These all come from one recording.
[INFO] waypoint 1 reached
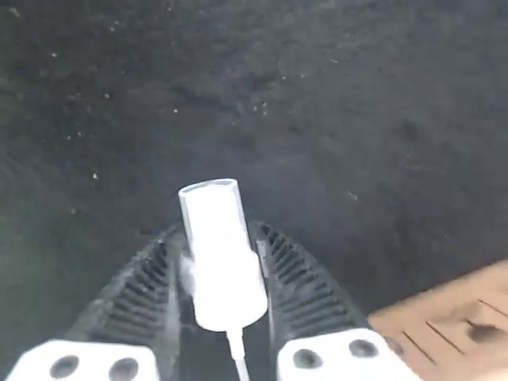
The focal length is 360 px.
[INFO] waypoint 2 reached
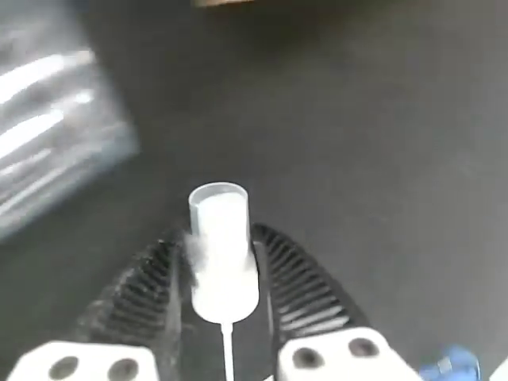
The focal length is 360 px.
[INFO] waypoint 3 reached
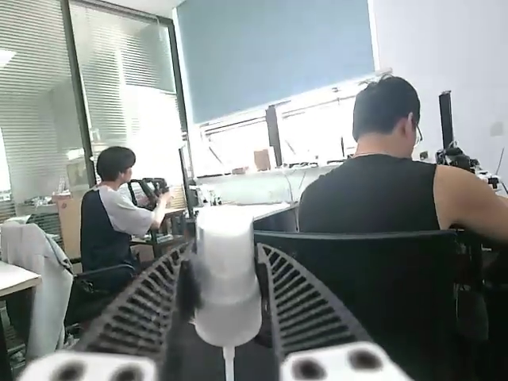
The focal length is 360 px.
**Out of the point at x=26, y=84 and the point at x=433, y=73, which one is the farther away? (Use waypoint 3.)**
point at x=26, y=84

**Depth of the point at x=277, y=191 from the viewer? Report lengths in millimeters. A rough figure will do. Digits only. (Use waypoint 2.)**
155

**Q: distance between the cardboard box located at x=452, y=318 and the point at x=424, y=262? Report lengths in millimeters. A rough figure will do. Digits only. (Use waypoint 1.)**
24

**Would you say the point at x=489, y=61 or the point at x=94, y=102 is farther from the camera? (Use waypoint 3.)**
point at x=94, y=102

